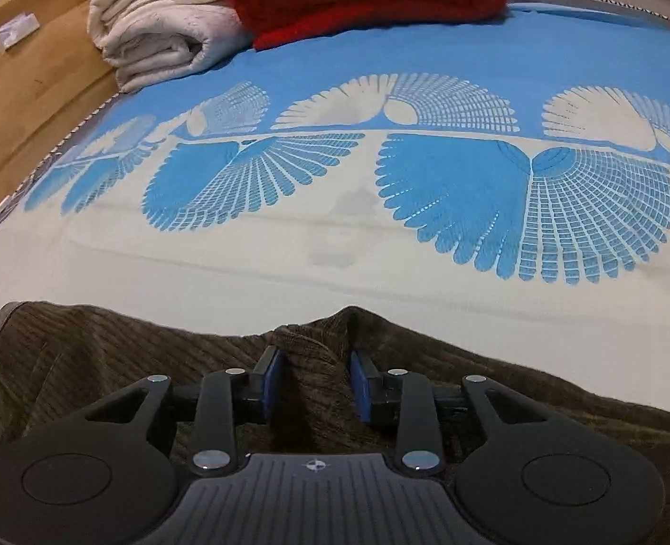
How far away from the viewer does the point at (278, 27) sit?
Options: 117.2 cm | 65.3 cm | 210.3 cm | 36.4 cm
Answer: 65.3 cm
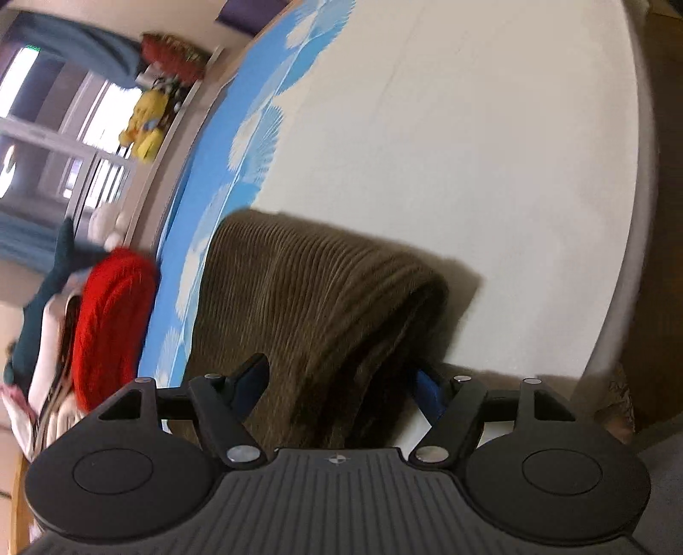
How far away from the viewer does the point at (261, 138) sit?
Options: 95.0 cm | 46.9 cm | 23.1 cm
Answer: 46.9 cm
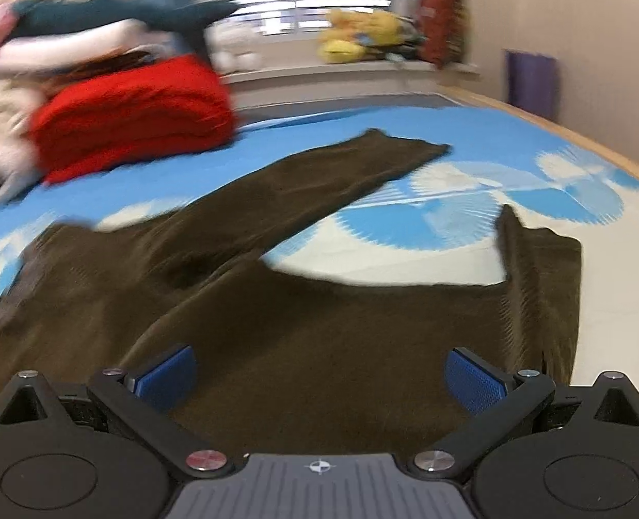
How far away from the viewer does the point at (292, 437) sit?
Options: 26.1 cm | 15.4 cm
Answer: 26.1 cm
